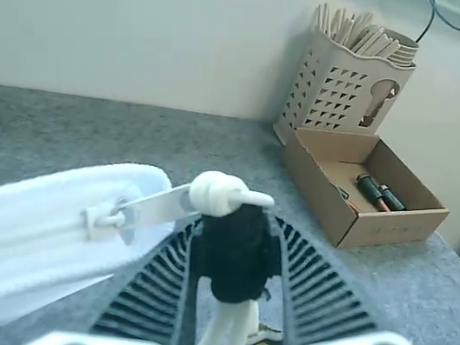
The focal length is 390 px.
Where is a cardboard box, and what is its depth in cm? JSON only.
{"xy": [340, 156], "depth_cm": 57.5}
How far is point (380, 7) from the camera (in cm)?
55.2
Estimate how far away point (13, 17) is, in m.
0.398
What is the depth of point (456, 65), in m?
0.653
